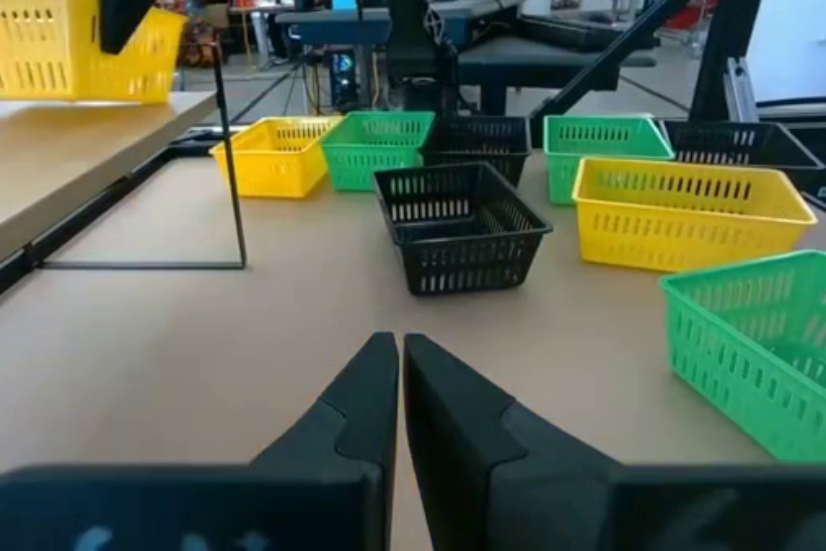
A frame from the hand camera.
### With the green basket @ (764, 315) as the fixed target, is the yellow basket @ (675, 217) moved down or up in the image?
down

### If the yellow basket @ (675, 217) is moved to line up with the still gripper, must that move be to the right?
no

### Seen in this image, does the green basket @ (764, 315) lie right or left of the gripper?
right

### If the gripper moves 10 inches straight forward, do its fingertips undershoot the position level with the green basket @ (764, 315)?
no

